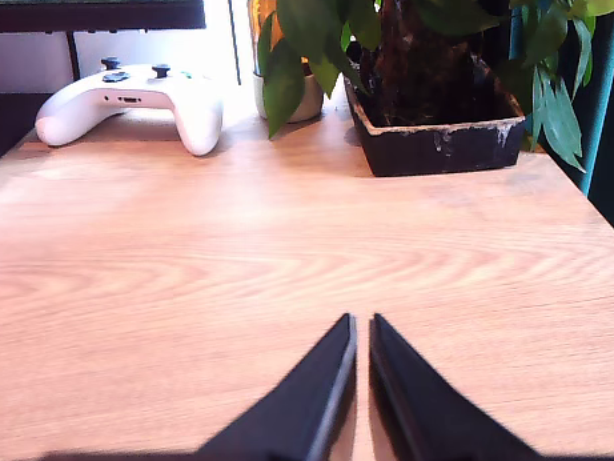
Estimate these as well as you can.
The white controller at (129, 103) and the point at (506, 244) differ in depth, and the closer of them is the point at (506, 244).
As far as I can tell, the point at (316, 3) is 0.44 metres from the camera.
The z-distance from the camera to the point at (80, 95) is 0.52 metres.
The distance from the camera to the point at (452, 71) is 0.50 metres.
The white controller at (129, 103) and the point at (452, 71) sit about 0.27 metres from each other.
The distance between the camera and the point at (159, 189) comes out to 0.46 metres.
